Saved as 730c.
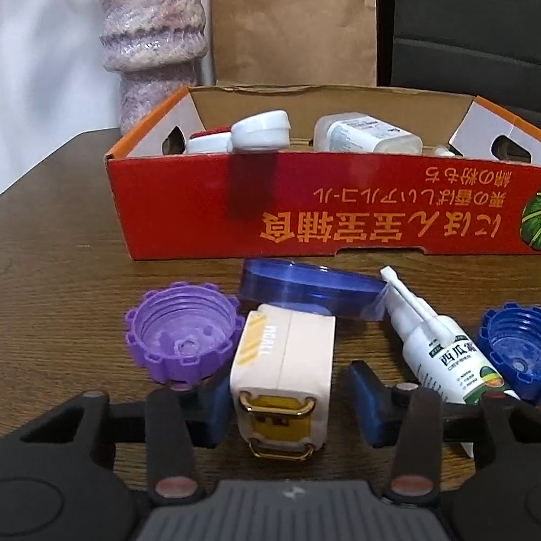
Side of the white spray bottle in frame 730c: right.
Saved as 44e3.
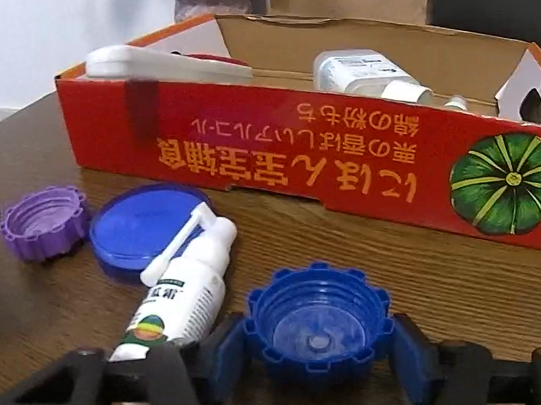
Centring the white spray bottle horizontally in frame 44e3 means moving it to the right.
